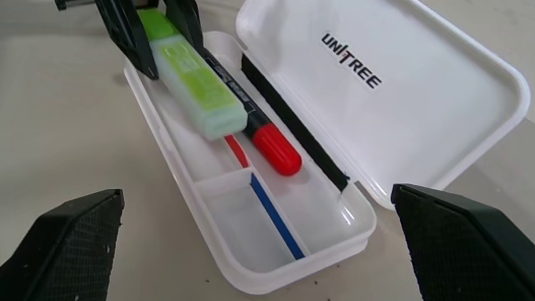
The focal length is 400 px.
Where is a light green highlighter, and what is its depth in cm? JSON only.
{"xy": [211, 107], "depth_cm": 21.5}
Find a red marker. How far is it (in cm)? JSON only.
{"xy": [264, 133], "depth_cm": 24.6}
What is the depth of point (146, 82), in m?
0.29
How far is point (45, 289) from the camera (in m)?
0.06
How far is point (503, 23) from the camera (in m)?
0.41
